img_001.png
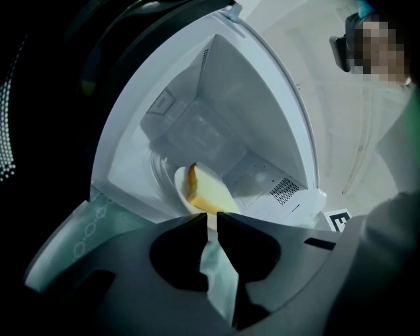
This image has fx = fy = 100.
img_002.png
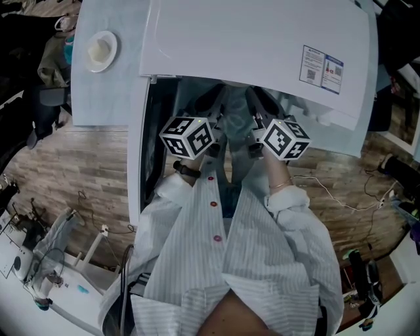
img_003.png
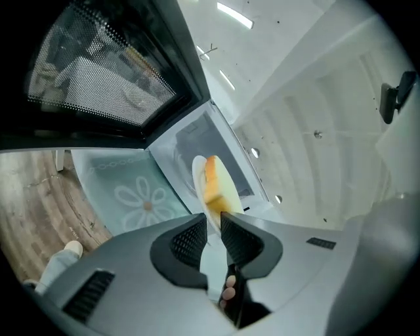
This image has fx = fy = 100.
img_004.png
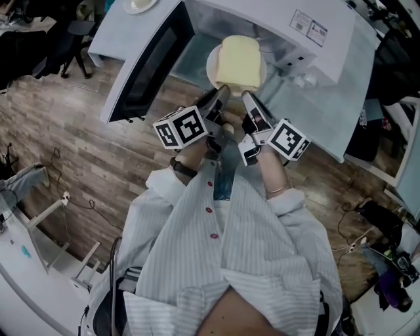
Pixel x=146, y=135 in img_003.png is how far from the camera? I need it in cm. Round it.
22

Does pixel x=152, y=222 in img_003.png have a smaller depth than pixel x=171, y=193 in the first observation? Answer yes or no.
no

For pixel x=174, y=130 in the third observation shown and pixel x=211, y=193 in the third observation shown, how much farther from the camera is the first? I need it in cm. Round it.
15

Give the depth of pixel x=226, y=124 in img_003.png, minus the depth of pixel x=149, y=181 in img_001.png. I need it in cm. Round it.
11

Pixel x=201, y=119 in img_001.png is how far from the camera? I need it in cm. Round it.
30

